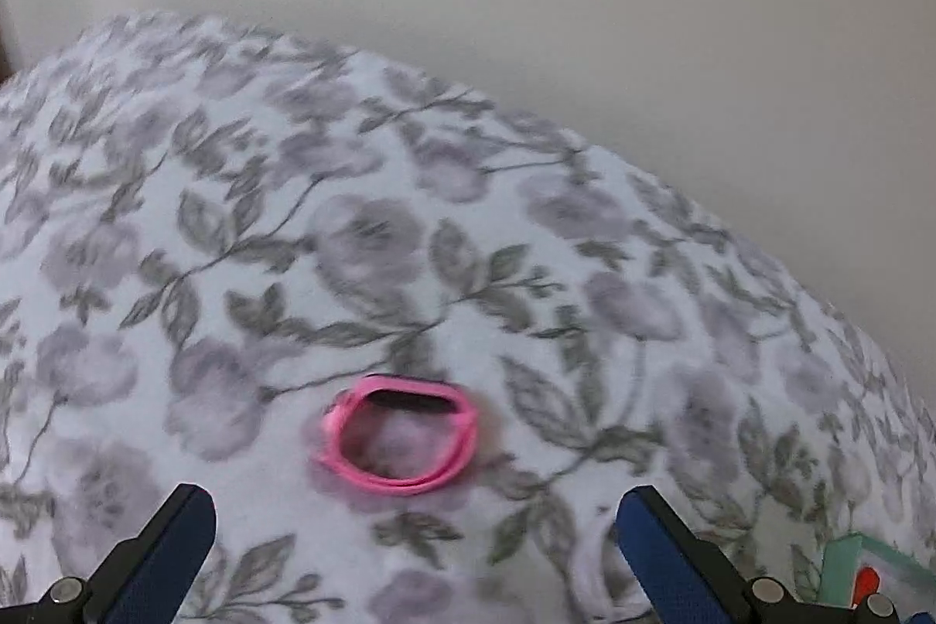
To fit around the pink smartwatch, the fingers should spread 6.3 cm.
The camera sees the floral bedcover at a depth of 22.5 cm.
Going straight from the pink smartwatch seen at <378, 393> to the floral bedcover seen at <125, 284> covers 15.4 cm.
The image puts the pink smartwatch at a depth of 20.2 cm.
